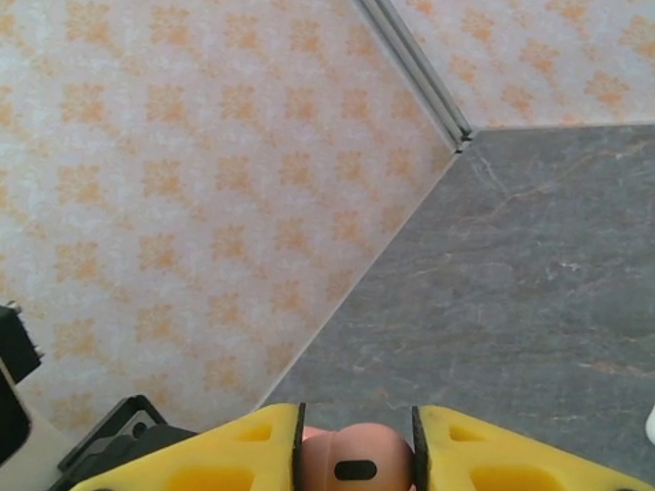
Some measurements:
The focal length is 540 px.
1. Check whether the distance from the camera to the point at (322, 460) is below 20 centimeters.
Yep.
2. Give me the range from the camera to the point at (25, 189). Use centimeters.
Approximately 62.7 centimeters.
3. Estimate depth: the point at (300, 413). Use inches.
Approximately 3.4 inches.
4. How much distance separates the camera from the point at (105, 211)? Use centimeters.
Approximately 67.2 centimeters.
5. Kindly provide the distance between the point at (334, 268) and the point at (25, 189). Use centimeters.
Approximately 42.7 centimeters.
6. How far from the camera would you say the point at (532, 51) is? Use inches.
Approximately 26.6 inches.
